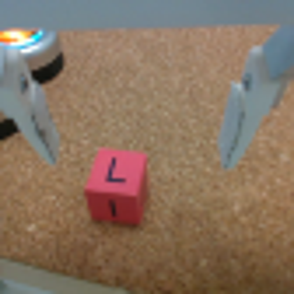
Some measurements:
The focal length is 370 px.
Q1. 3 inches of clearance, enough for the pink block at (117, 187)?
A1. Yes

